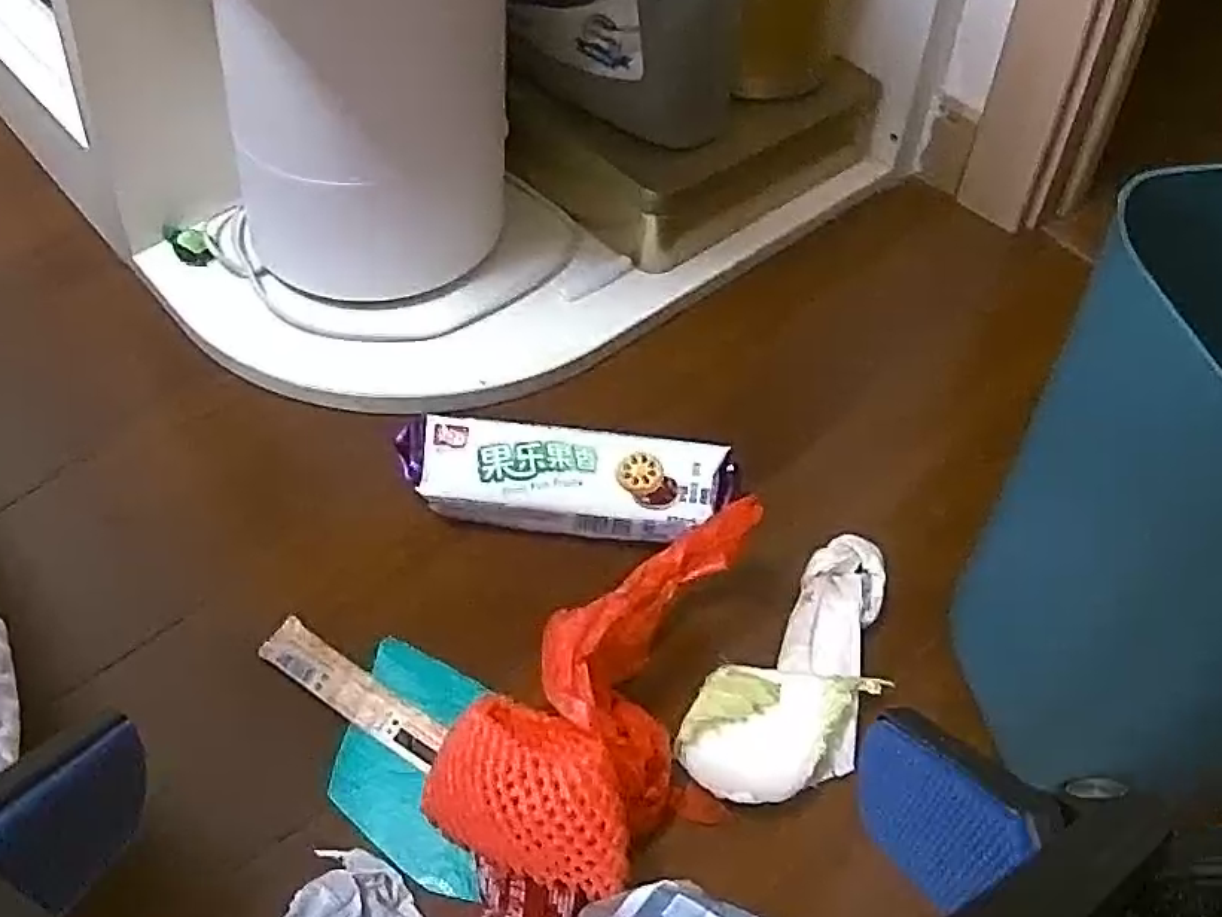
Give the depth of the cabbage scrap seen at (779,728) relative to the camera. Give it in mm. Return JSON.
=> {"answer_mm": 528}
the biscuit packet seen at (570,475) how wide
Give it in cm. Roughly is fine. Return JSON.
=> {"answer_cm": 6}
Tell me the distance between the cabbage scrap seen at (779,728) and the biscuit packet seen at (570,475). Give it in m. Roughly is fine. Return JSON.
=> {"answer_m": 0.18}
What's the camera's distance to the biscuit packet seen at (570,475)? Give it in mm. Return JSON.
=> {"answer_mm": 603}
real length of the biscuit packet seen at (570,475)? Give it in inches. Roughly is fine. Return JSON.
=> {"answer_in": 7}
